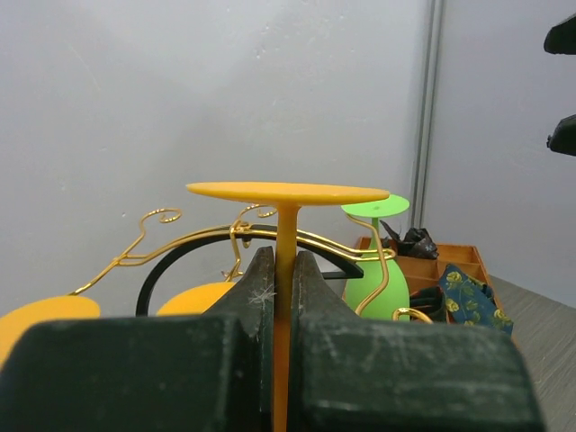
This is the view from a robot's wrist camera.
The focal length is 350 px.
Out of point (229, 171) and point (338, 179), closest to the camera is point (229, 171).
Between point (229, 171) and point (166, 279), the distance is 21.6 cm.
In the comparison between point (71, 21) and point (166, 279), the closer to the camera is point (71, 21).
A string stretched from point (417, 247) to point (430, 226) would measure 21.2 cm.
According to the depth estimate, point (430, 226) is 92.6 cm from the camera.
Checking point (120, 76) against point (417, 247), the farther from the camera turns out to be point (417, 247).
